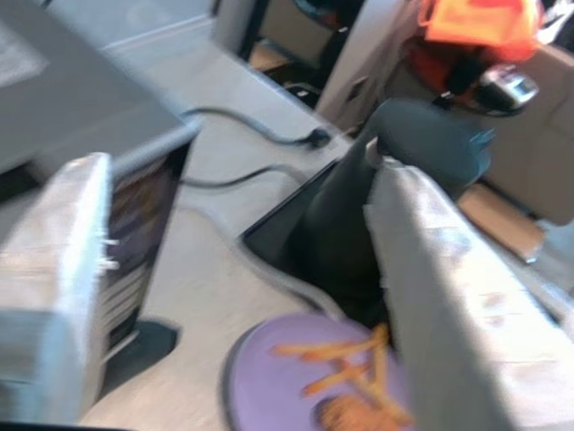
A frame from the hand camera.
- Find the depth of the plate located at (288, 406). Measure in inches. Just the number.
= 21
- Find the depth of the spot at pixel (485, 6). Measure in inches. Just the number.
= 75
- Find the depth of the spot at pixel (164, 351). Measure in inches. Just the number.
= 20
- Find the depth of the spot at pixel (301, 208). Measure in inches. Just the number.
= 28
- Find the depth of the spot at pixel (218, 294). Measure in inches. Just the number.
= 23
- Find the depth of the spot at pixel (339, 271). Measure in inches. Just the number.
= 24
